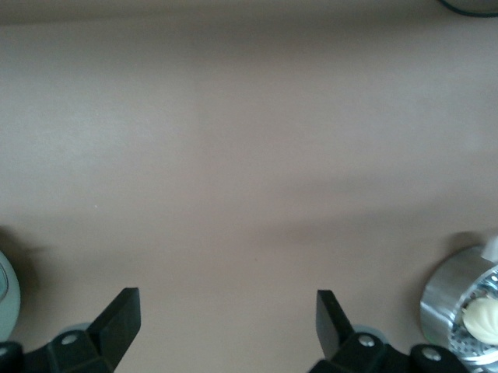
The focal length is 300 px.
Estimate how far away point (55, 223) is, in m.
0.488
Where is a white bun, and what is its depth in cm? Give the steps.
Pixel: (482, 318)
Edge pixels: (479, 298), (479, 340)
Size in the image = 340 - 298 = 42 px
Real size ≈ 7.4 cm
Depth = focal length · real size / size in the image = 300 · 7.4 / 42 = 52.9 cm
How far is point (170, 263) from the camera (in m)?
0.510
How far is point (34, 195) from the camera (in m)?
0.480
